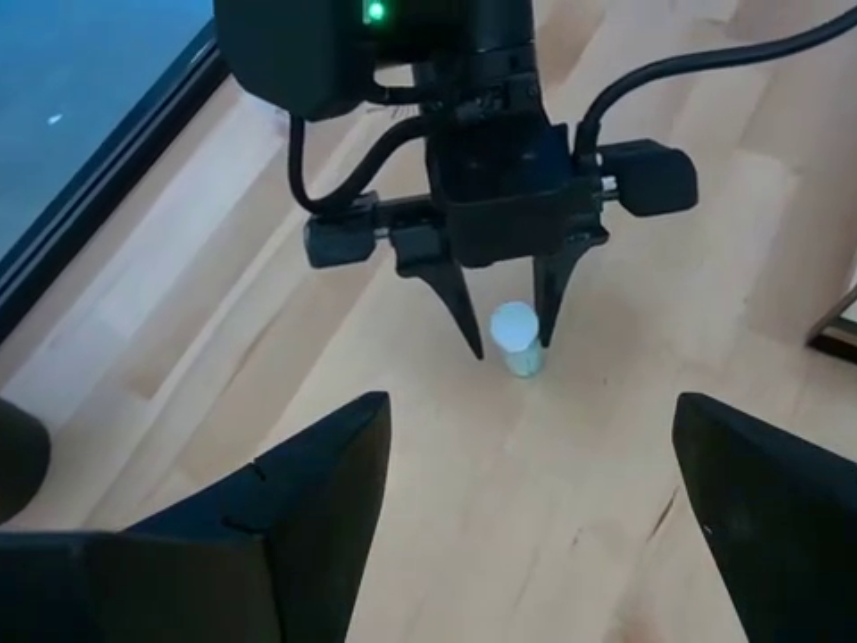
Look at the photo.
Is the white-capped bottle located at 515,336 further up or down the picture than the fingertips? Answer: up
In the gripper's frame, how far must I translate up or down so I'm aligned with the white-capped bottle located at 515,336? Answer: down by 57mm
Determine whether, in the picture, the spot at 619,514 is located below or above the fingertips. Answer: below
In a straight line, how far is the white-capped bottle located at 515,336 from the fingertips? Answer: 206mm
